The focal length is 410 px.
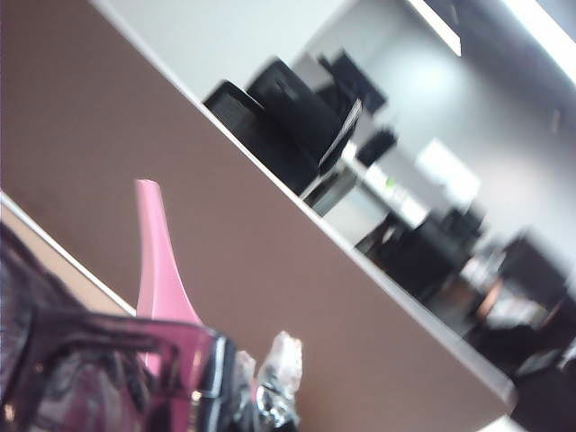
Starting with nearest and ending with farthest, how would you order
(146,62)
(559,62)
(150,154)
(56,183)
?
(146,62)
(150,154)
(56,183)
(559,62)

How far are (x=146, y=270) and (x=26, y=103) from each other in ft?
1.153

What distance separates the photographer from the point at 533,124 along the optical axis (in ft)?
12.454

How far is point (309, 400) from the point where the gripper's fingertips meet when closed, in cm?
58.5

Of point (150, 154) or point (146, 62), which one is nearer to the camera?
point (146, 62)

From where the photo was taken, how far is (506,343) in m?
2.252

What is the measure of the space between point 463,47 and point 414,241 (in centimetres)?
224.5

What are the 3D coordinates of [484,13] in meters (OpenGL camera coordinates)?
(1.696, 1.787, -3.640)

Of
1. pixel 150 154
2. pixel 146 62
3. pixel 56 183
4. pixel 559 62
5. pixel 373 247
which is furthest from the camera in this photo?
pixel 559 62

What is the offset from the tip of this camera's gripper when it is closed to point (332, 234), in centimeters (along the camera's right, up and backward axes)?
(6.2, 1.1, -45.3)

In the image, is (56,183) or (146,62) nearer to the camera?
(146,62)

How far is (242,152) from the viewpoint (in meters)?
0.536

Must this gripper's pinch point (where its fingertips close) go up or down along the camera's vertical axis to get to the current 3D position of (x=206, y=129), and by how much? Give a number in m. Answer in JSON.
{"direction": "up", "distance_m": 0.149}

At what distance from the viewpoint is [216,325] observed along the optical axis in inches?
24.60

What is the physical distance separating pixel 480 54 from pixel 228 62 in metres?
2.736

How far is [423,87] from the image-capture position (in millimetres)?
3941

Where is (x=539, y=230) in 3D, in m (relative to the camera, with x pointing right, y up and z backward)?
(2.379, -0.156, -3.975)

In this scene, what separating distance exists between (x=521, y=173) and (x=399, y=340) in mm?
3925

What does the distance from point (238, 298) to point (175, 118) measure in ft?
0.878

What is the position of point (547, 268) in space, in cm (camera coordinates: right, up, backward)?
(150.7, -32.0, -243.7)

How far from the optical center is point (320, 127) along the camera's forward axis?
1350mm

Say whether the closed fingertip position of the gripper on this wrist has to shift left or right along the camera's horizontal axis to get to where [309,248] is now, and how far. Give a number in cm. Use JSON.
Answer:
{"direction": "right", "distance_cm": 3.1}

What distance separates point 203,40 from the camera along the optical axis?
200.3cm

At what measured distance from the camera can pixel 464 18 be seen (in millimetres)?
3698

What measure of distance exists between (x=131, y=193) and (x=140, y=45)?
0.201 m

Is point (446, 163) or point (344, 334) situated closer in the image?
point (344, 334)

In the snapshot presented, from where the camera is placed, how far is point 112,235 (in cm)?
62.2
